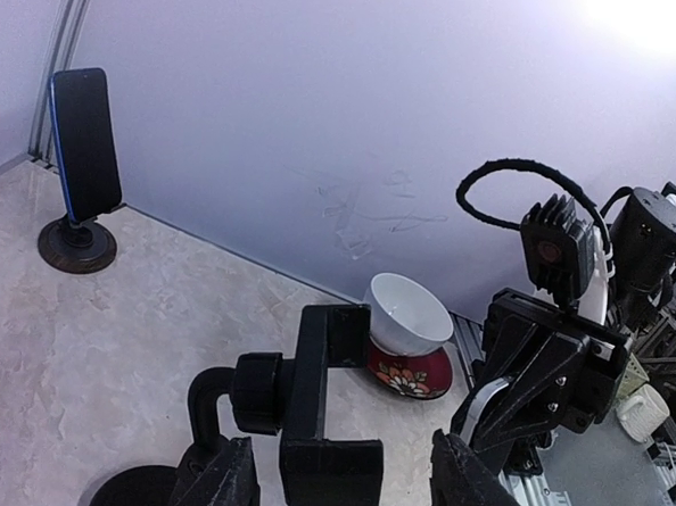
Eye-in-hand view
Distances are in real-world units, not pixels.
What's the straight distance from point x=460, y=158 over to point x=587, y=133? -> 21.6 centimetres
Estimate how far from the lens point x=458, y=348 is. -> 59.8 centimetres
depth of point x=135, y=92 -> 48.7 centimetres
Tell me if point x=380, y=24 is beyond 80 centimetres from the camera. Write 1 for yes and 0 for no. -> 0
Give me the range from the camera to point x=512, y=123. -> 51.5 centimetres
